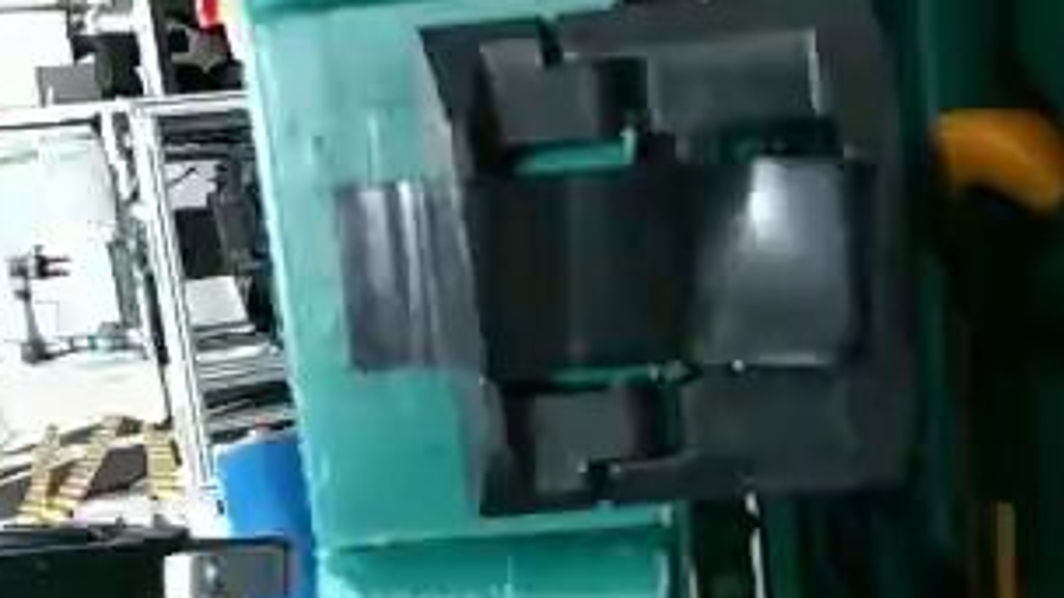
the black latch at (x=659, y=250) grip opening: 48 mm
the black latch at (x=659, y=250) vs the toolbox nearer: The black latch
